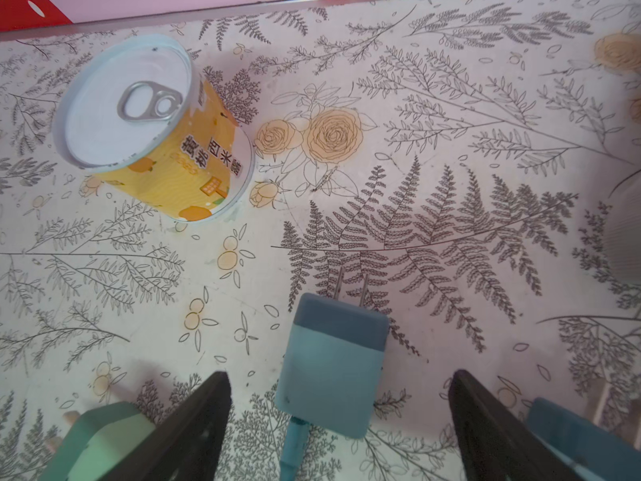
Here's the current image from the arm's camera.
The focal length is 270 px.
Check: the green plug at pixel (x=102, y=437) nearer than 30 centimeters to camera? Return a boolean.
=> True
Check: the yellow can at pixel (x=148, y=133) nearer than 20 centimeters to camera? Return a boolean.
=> True
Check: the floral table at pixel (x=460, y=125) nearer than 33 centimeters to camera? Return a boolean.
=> True
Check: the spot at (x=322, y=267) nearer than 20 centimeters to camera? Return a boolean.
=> True
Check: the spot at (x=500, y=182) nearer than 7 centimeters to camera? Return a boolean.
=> False
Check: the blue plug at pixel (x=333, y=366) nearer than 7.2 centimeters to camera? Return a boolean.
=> False
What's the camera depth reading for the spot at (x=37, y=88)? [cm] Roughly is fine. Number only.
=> 27
